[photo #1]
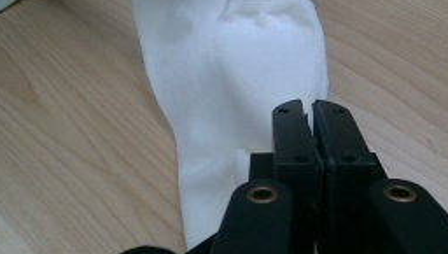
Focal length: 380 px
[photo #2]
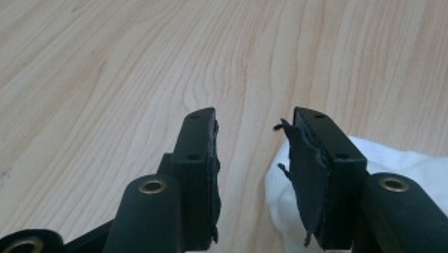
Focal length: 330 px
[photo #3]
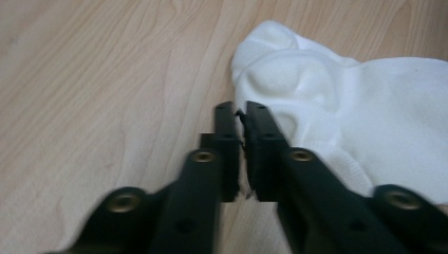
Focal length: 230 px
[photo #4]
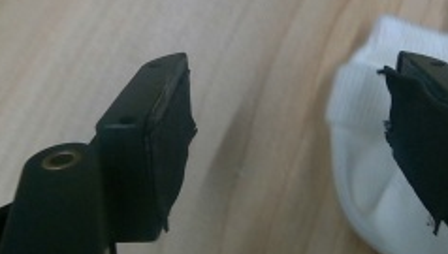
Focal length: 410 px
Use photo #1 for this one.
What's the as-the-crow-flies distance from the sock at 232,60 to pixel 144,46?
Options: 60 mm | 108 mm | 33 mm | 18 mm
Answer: 60 mm
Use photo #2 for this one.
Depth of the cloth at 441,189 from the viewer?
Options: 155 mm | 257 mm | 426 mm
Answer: 155 mm
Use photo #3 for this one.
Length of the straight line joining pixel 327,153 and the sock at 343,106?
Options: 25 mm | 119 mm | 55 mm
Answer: 25 mm
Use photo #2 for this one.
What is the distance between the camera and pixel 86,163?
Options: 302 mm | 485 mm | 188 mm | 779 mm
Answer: 188 mm
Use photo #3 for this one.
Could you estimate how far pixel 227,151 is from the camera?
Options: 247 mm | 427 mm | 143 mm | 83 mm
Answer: 83 mm
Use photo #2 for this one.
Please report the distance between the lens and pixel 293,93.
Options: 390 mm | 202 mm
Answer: 202 mm
